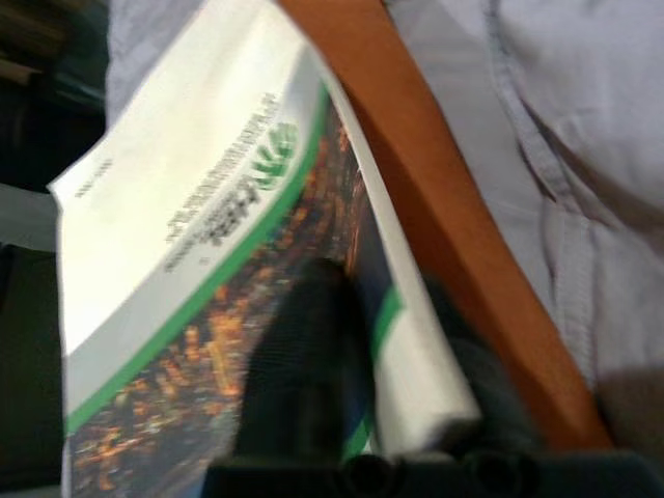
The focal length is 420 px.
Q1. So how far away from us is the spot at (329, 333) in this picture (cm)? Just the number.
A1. 7.1

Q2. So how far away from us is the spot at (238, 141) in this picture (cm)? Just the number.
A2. 15.2

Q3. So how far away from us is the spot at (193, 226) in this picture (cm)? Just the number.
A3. 15.2

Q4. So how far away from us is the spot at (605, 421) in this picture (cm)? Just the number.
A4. 13.3

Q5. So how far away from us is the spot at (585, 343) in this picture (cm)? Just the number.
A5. 14.4

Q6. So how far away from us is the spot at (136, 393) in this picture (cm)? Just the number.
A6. 13.8

